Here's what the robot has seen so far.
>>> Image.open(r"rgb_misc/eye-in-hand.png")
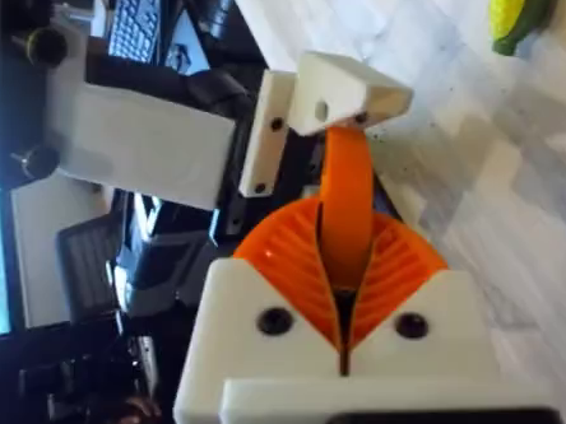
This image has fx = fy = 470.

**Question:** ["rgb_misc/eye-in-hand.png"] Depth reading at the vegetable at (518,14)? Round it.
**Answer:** 28 centimeters

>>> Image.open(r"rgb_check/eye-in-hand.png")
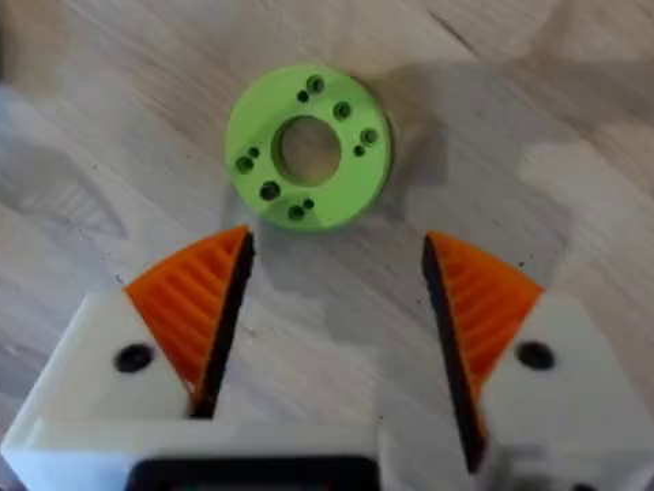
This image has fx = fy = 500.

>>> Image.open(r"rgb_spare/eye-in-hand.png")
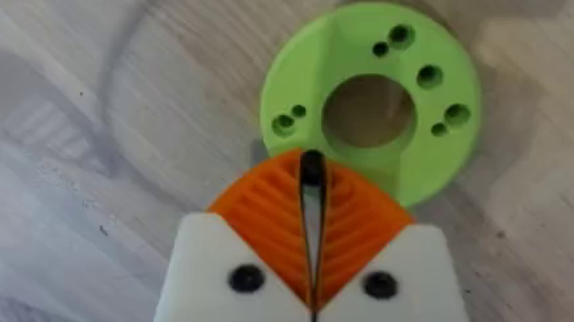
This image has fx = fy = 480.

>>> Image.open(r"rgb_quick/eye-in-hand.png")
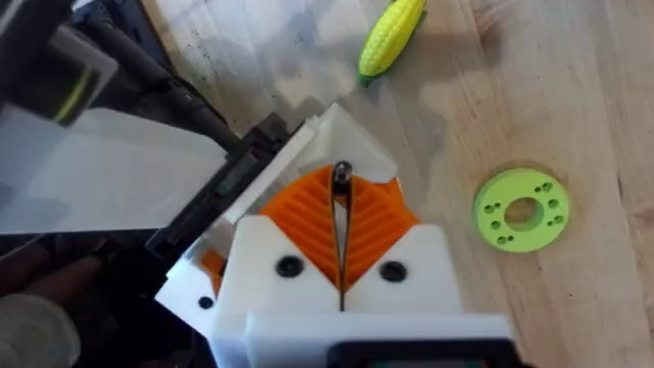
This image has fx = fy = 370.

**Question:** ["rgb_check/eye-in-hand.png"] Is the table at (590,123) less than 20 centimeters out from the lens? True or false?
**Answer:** false

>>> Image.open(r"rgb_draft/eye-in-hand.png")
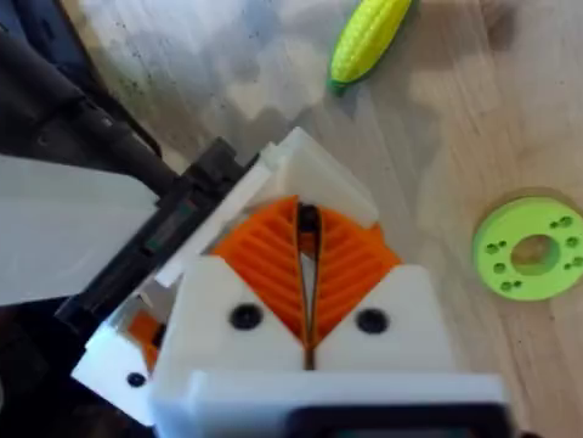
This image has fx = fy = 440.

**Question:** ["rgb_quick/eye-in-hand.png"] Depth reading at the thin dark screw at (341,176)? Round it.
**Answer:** 18 centimeters

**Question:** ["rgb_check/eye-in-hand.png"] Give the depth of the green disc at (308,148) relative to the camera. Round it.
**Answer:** 28 centimeters

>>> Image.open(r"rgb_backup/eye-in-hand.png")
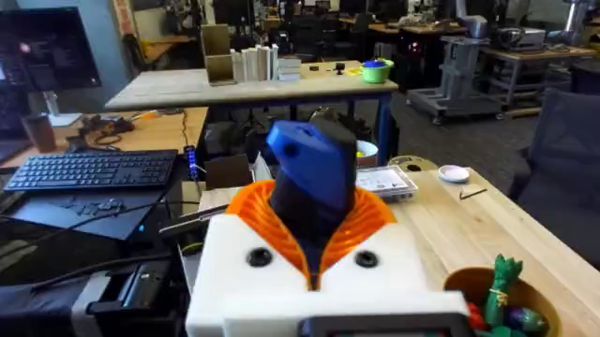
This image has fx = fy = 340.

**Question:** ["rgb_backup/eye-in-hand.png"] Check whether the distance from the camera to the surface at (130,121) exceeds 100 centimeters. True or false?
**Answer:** true

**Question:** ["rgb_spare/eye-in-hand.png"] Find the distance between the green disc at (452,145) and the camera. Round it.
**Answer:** 19 centimeters

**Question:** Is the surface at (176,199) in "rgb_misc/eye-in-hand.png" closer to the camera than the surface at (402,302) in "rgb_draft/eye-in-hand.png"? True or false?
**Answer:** false

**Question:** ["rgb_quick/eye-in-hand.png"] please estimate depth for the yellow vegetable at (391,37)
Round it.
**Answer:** 32 centimeters

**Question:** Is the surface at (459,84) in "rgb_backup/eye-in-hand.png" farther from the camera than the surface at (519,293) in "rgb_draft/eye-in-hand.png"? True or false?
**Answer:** true

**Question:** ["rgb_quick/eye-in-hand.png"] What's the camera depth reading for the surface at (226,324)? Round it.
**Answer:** 12 centimeters

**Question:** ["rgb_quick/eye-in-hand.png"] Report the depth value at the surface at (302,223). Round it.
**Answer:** 16 centimeters

